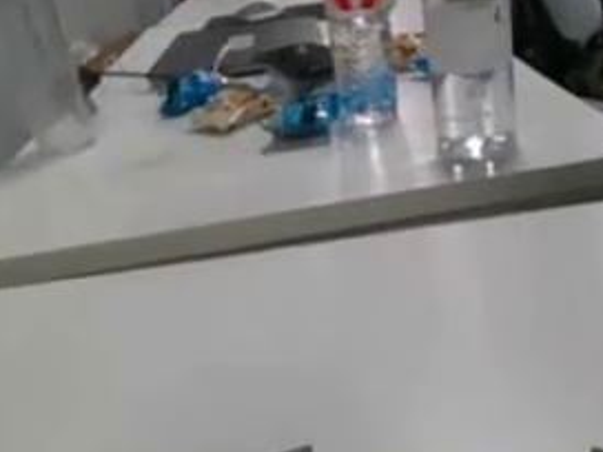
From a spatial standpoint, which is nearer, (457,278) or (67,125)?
(457,278)

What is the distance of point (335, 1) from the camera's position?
2.302 feet

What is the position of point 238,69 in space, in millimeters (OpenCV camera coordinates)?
(-79, -206, 1022)

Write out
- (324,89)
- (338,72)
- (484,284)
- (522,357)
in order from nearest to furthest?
1. (522,357)
2. (484,284)
3. (338,72)
4. (324,89)

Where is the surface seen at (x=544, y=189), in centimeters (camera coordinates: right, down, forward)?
(18.9, -2.9, 55.3)

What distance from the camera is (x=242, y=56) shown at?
109.0cm

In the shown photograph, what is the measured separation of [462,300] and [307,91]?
0.48 meters

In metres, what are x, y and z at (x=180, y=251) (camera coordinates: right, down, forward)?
(-0.088, 0.020, 0.567)

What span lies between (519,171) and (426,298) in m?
0.20

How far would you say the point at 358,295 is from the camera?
0.42 metres

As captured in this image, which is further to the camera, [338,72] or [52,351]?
[338,72]

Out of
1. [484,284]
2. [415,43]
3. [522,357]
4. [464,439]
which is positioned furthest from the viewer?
[415,43]

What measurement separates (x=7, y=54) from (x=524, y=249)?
587 mm

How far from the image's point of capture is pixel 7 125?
2601mm

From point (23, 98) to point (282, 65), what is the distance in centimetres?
31.4

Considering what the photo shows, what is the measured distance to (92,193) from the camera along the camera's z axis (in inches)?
26.64

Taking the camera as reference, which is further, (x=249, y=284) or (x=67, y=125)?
(x=67, y=125)

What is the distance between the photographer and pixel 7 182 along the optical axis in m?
0.76

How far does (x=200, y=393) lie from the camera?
36.0 centimetres

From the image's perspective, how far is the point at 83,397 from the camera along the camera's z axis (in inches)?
14.81

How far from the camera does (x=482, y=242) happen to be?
45.0cm

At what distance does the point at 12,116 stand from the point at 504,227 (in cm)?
246.3

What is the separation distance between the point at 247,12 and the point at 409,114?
0.86 metres
